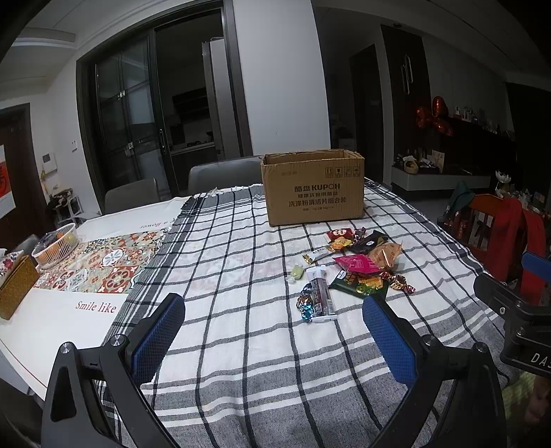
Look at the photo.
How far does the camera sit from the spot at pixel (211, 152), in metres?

3.318 m

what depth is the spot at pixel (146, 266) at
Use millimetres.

424 mm

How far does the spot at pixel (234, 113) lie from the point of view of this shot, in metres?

1.465 m

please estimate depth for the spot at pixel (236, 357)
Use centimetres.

22.7 cm

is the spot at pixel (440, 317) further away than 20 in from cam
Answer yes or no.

no

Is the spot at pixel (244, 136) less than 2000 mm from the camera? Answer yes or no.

yes

